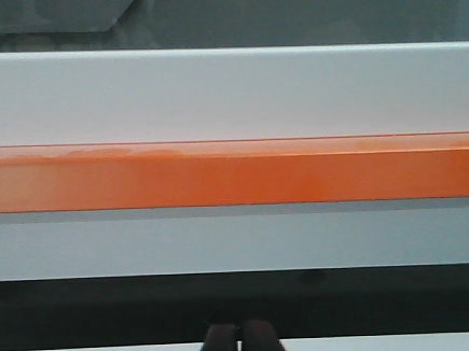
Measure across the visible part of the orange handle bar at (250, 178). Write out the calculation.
Actual span ≈ 2.7 cm
Edges: (249, 141), (251, 204)
Span in the image = √((251 - 249)² + (204 - 141)²) = 63 px
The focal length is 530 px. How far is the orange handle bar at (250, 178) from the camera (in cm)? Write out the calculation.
Depth = focal length × actual span / span in the image = 530 × 2.7 / 63 = 22.7 cm
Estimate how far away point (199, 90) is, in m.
0.216
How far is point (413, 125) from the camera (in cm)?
22.8
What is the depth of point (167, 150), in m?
0.213
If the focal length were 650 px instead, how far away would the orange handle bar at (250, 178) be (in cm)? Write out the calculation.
Depth = focal length × actual span / span in the image = 650 × 2.7 / 63 = 27.9 cm
